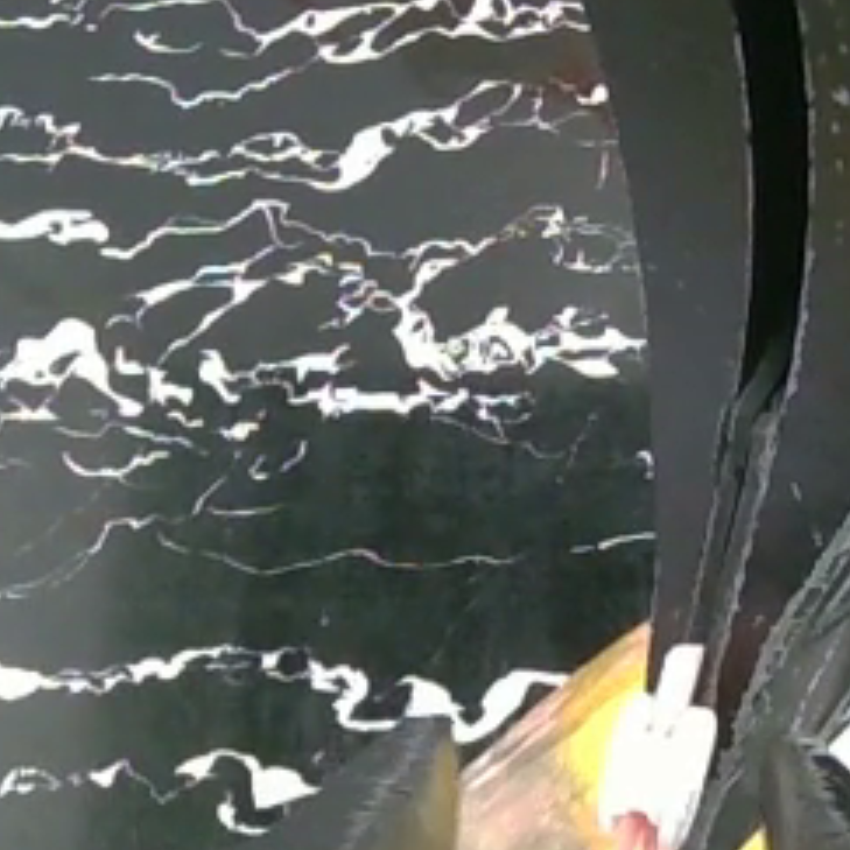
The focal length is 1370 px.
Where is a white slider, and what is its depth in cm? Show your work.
Location: (676, 753)
Edges: (643, 812), (691, 644)
Size in pixels = sqrt((691 - 643)^2 + (812 - 644)^2) = 175 px
Actual size ≈ 2.1 cm
Depth = focal length * actual size / size in pixels = 1370 * 2.1 / 175 = 16.4 cm
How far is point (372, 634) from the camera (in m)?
0.496
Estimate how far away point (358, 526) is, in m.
0.504
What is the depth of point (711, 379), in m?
0.140
